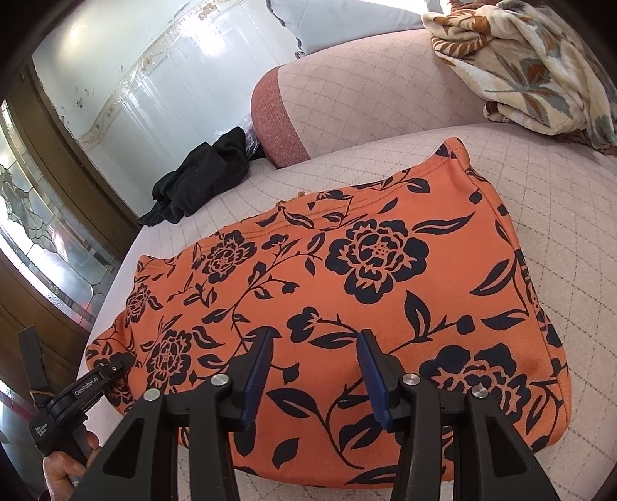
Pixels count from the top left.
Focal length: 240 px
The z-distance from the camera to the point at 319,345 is fourteen centimetres.
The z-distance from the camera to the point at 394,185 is twenty-one centimetres.
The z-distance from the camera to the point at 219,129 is sixty-eight centimetres.
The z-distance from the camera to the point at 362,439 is ten centimetres.
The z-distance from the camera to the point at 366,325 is fourteen centimetres.
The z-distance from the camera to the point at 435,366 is eleven centimetres.
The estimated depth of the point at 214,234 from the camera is twenty-nine centimetres.
